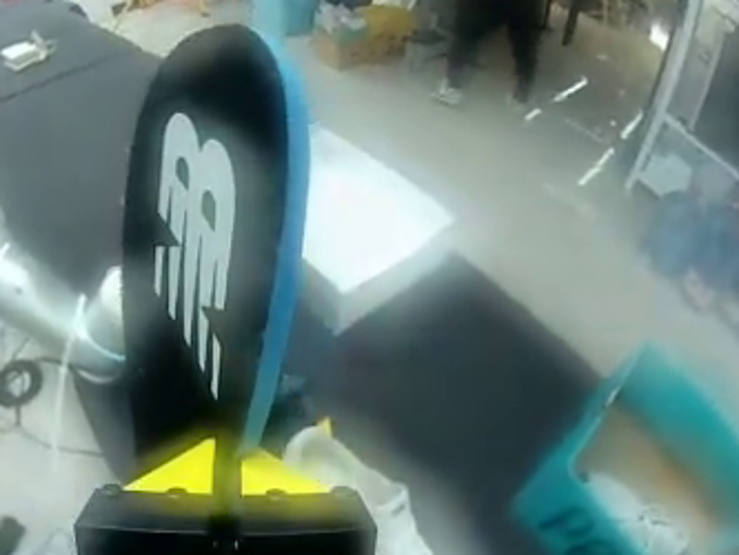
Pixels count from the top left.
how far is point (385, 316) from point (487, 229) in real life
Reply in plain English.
Going straight from point (487, 229) to point (385, 316) covers 155.0 centimeters.

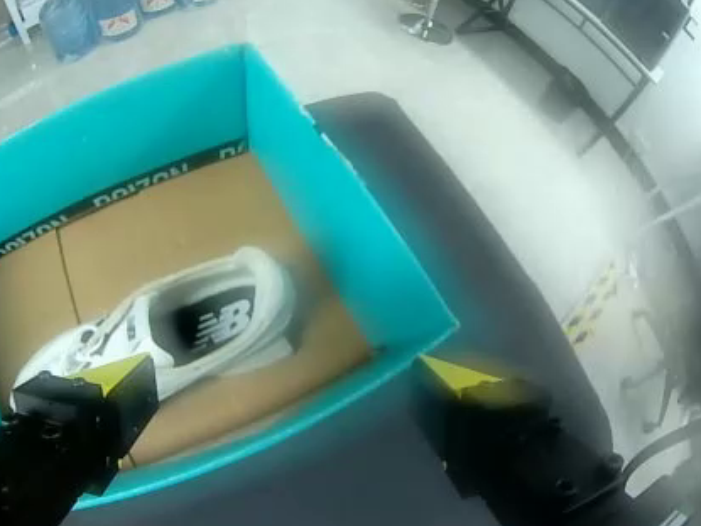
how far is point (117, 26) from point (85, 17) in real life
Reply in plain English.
Going straight from point (85, 17) to point (117, 26) covers 20.8 centimeters.

